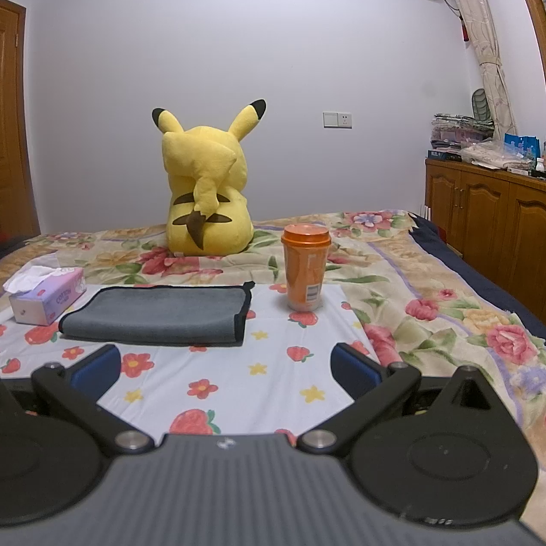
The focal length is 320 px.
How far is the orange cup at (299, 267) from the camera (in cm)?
52.0
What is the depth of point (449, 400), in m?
0.060
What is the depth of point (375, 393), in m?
0.071
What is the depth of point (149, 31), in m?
1.457
